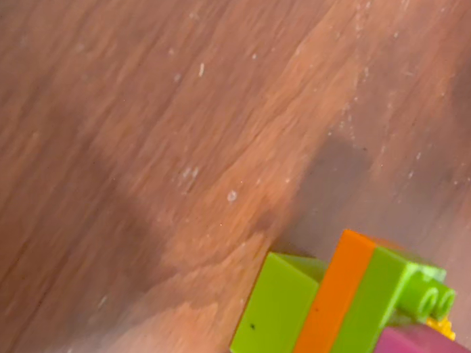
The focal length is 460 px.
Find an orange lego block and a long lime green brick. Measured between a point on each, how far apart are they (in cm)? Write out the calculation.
Orange lego block: pixel (347, 266), depth ≈ 11.9 cm
Long lime green brick: pixel (289, 280), depth ≈ 13.1 cm
Offset in the image plane ≈ 1.4 cm
Depth offset = 13.1 − 11.9 = 1.2 cm
Distance = √(offset in the image plane² + depth offset²) = √(1.4² + 1.2²) = 1.8 cm
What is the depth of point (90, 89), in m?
0.084
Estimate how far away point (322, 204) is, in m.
0.148
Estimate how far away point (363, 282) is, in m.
0.116
